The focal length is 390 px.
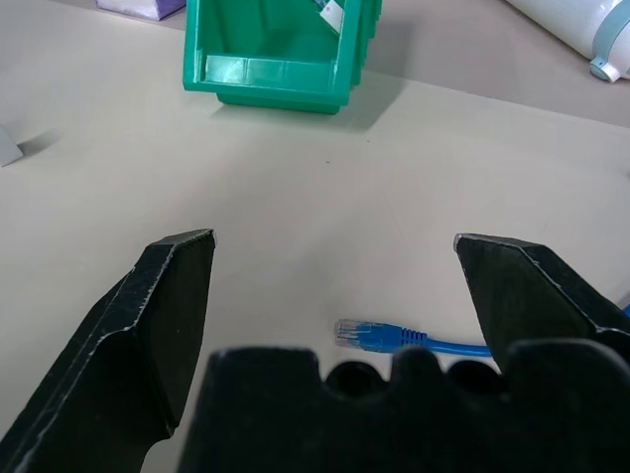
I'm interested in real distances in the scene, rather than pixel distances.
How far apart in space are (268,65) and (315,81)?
0.034 metres

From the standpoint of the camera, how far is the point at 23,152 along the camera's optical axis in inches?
11.84

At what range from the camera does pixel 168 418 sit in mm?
65

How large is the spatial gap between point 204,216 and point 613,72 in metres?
0.301

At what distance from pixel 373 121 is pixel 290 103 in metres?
0.062

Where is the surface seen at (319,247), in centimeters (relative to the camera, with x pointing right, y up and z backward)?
(0.3, -0.6, -21.2)

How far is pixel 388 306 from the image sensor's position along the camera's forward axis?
0.185 meters

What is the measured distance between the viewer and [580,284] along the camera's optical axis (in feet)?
0.219

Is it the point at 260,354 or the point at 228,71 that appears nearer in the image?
the point at 260,354

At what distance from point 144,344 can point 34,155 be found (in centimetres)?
31.6

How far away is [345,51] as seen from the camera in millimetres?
247

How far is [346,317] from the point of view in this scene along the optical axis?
184mm

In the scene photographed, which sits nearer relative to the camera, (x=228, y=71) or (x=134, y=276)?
(x=134, y=276)

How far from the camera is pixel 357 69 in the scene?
27.7 centimetres

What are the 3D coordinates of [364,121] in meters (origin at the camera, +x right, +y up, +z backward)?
(0.036, 0.084, -0.286)

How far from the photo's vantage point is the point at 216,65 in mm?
265

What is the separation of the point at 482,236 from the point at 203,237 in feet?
0.223

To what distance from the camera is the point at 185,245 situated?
0.079 metres

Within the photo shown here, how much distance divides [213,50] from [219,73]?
2.7cm

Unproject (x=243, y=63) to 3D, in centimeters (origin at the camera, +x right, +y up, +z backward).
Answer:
(-4.8, 11.7, -26.1)

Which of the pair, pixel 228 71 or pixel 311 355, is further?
pixel 228 71
